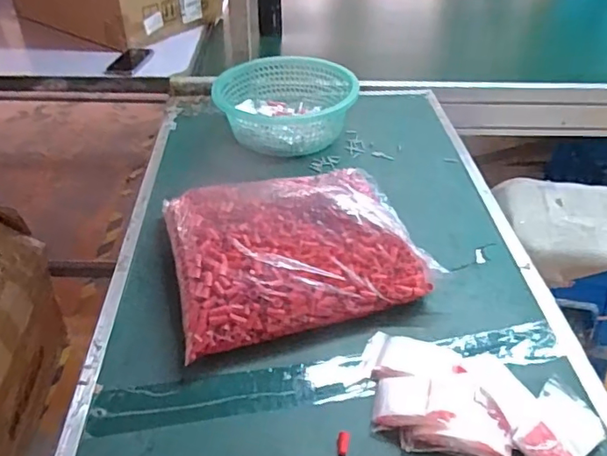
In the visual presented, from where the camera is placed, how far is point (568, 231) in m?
1.247

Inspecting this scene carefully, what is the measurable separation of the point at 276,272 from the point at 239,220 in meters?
0.133

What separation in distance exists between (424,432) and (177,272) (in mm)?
370

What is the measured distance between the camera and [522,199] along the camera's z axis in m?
1.350

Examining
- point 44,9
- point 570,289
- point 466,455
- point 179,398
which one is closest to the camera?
point 466,455

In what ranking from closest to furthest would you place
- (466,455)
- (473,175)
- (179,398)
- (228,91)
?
(466,455)
(179,398)
(473,175)
(228,91)

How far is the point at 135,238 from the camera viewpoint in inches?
34.28

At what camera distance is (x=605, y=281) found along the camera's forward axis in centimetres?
123.1

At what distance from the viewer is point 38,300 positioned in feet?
4.600

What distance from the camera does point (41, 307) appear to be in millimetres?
1413

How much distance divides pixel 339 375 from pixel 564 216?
86.9cm

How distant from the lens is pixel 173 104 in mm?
1256

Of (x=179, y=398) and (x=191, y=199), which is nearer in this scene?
(x=179, y=398)

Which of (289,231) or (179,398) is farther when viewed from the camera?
(289,231)

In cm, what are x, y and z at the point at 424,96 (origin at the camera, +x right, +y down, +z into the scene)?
(27.5, -30.1, 127.9)

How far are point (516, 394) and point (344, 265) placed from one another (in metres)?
0.261

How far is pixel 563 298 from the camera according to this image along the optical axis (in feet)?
4.150

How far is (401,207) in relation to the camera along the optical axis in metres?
0.927

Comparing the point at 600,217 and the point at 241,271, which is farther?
the point at 600,217

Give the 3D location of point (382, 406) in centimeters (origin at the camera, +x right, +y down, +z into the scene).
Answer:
(8.7, 19.7, 61.8)

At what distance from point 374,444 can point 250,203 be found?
399mm

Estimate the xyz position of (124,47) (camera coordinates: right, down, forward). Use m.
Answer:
(-0.471, -0.476, 1.480)

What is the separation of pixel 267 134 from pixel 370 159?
0.200m
